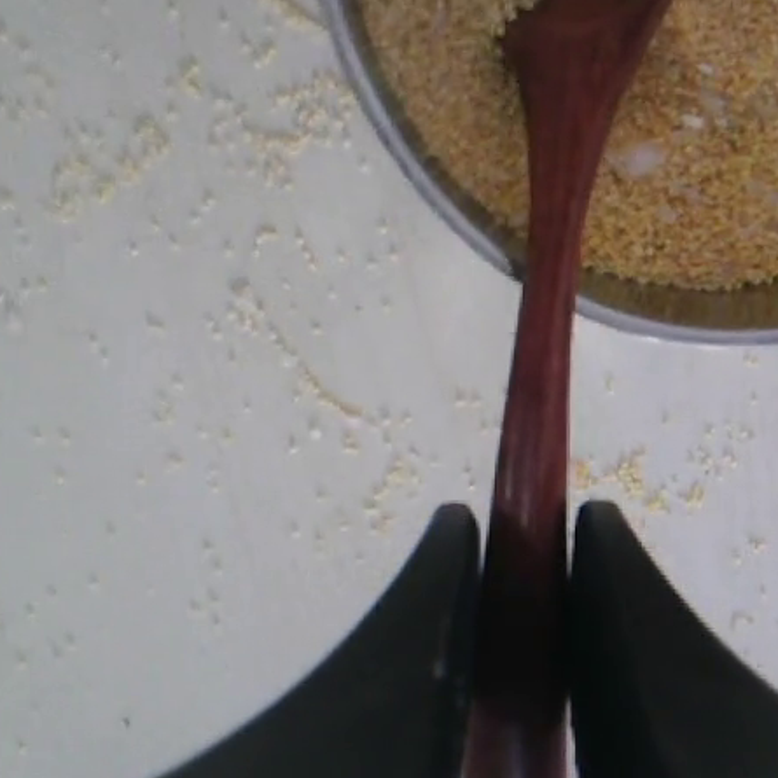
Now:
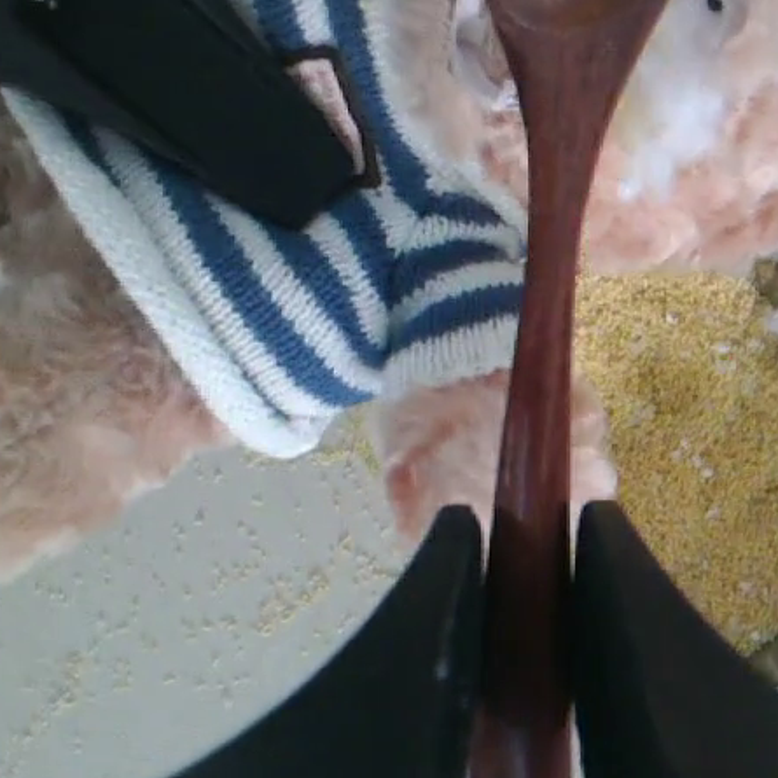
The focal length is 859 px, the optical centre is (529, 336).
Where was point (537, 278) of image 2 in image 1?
moved
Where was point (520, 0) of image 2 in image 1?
out of view
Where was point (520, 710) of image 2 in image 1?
moved
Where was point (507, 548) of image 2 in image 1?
on the gripper
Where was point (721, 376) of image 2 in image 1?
out of view
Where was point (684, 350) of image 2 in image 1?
out of view
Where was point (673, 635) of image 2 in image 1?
on the gripper
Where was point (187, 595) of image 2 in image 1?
out of view
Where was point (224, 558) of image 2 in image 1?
out of view
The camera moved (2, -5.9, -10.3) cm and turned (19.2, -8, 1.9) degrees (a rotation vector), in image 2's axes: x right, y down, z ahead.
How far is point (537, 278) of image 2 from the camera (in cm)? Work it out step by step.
Match in image 1: it moved, so can't triangulate
Depth by eye ≈ 11.4 cm
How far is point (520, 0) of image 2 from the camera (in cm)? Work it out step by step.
Match in image 1: out of view, so can't triangulate
Depth by eye ≈ 12.7 cm
